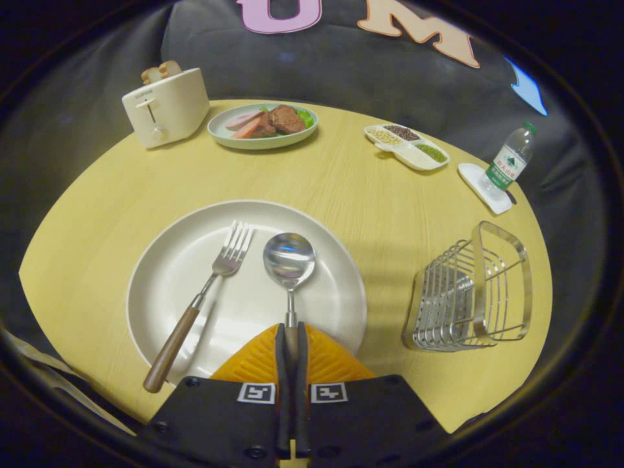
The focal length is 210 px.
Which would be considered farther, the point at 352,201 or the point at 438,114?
the point at 438,114

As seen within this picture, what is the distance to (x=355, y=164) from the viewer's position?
0.325m

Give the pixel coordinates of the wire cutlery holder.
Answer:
(472, 292)

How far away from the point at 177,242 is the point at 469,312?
329mm

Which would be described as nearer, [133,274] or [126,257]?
[133,274]

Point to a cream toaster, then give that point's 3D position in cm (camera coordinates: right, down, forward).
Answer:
(165,106), at (-25.6, -27.3, 24.5)

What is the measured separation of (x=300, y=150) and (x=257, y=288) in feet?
0.886

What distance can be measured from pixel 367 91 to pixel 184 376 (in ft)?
2.514

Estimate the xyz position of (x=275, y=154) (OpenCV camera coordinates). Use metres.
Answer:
(-0.058, -0.150, 0.323)

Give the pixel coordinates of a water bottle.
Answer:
[508,159]

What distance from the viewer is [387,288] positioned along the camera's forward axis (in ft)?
0.670

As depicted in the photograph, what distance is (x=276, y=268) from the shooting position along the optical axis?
17.0 centimetres

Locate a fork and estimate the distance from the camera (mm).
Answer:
[203,296], 150 mm

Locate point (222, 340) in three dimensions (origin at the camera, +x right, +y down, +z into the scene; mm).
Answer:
(-76, 107, 151)

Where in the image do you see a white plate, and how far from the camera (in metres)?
(167, 273), 0.172 metres

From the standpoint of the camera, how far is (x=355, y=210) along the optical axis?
0.864 ft

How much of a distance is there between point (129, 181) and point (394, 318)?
18.34 inches

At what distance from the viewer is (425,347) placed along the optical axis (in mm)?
141

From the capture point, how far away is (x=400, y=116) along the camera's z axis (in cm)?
51.0

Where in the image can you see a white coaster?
(485, 188)

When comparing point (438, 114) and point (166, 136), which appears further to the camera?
point (438, 114)

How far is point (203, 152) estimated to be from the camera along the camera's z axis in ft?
1.042

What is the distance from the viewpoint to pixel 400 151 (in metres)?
0.347
